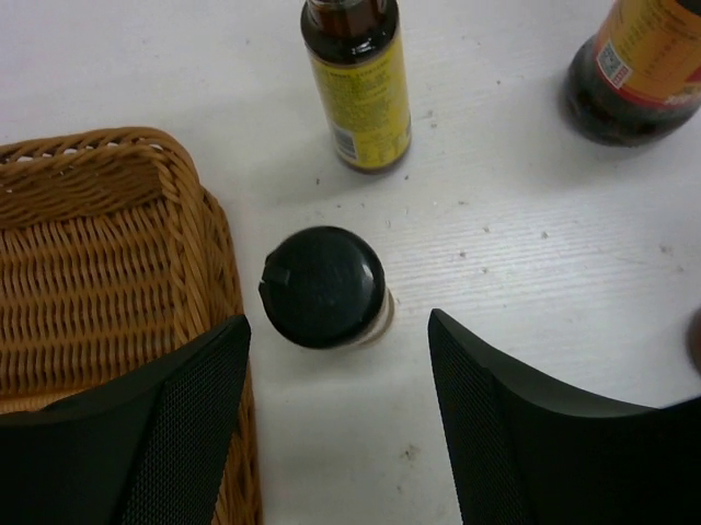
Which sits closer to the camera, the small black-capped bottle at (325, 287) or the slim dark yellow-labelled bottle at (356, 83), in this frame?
The small black-capped bottle
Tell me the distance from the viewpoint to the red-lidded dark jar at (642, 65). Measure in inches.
7.0 in
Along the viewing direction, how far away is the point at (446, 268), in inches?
9.4 in
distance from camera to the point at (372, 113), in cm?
18.8 cm
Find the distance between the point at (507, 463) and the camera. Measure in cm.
7.4 cm
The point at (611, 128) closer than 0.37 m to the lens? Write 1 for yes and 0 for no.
1
